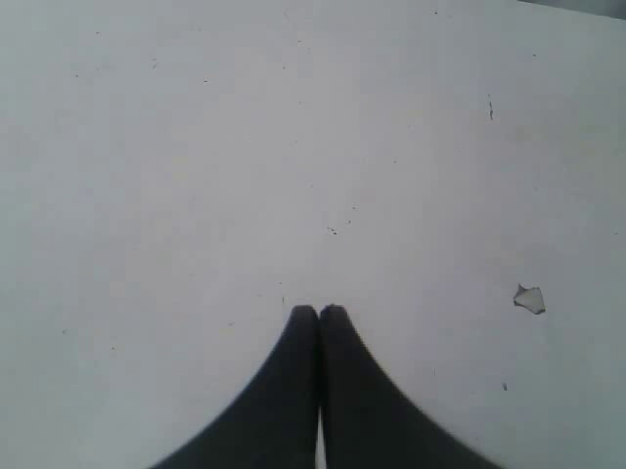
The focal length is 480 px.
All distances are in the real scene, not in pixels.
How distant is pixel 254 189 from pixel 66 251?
0.431 feet

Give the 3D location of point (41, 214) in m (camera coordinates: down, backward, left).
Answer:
(0.001, -0.326, 0.181)

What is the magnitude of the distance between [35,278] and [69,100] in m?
0.17

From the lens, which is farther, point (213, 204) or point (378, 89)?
point (378, 89)

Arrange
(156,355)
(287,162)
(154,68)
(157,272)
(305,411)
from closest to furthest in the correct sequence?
(305,411), (156,355), (157,272), (287,162), (154,68)

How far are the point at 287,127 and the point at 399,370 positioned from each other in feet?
0.72

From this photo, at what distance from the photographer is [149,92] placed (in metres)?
0.42

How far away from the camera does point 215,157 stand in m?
0.38

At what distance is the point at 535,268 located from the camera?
337 millimetres

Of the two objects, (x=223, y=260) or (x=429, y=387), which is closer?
(x=429, y=387)

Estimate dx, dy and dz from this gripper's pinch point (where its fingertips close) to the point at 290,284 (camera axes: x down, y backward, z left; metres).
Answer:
(0.014, -0.189, 0.015)

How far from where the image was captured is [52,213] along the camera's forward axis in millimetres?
327

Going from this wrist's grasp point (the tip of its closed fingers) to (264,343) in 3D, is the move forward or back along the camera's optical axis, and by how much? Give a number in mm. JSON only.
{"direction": "forward", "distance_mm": 161}

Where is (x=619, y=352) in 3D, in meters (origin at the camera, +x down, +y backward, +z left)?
(0.086, -0.299, -0.189)

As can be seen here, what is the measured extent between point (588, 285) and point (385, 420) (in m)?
0.32

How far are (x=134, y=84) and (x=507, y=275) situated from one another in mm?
339

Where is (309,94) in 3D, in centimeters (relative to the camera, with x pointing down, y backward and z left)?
(-10.8, -44.0, 0.2)

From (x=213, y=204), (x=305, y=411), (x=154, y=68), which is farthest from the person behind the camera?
(x=154, y=68)

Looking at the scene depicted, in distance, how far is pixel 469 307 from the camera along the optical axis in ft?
1.02

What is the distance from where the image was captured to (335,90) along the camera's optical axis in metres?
0.45

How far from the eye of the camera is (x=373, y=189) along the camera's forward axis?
371 mm

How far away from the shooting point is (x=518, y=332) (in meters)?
0.30

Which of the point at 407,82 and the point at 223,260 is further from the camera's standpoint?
the point at 407,82

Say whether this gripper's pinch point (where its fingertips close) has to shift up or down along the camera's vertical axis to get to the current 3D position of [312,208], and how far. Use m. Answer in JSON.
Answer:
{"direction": "up", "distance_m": 0.035}

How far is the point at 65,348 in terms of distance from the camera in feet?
0.88

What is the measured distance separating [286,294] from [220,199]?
91 millimetres

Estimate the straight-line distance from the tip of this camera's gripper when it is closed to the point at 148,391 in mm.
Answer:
176
